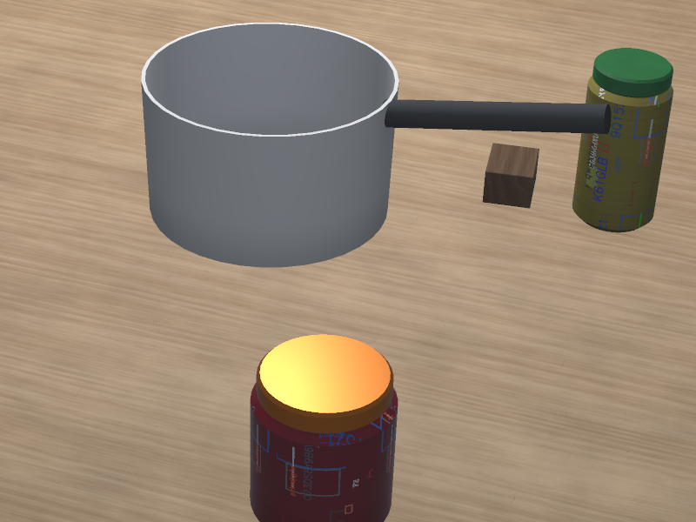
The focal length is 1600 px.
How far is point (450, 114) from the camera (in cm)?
119.1
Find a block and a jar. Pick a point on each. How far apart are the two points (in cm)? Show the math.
Block: pixel (511, 175), depth ≈ 129.9 cm
Jar: pixel (323, 432), depth ≈ 91.5 cm
Offset across the image ≈ 22.3 cm
Depth offset = 129.9 - 91.5 = 38.4 cm
Total distance = √(offset across the image² + depth offset²) = √(22.3² + 38.4²) = 44.4 cm
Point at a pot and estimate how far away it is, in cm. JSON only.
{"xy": [293, 174], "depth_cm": 117.9}
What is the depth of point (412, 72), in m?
1.518
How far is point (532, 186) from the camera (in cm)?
131.0
